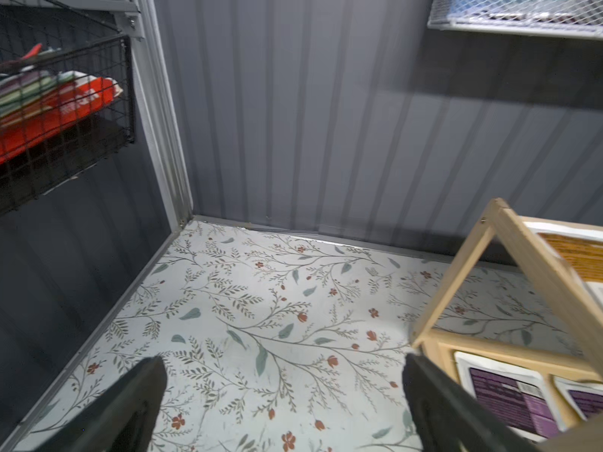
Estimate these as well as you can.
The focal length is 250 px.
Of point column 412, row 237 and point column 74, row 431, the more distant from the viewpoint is point column 412, row 237.
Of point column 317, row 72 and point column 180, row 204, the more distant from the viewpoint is point column 180, row 204.
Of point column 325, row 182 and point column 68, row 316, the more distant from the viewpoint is point column 325, row 182.
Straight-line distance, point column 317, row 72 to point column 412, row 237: 36.7 cm.
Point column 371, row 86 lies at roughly 40.8 cm from the camera.
